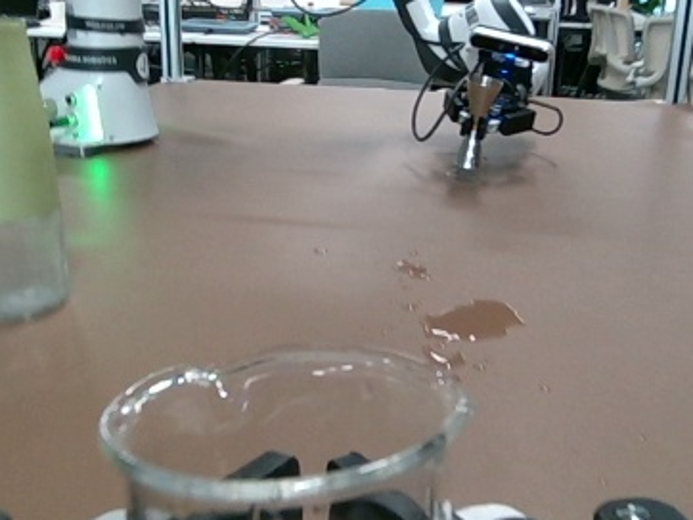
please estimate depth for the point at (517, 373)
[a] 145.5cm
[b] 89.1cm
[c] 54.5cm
c

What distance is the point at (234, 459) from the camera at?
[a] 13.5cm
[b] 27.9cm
a

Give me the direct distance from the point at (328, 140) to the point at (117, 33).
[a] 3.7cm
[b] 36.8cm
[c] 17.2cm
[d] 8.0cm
b

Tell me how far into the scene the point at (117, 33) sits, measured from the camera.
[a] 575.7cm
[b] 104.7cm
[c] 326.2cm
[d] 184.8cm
b

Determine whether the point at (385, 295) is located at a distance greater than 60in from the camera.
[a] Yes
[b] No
b

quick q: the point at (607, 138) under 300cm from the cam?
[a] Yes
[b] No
a

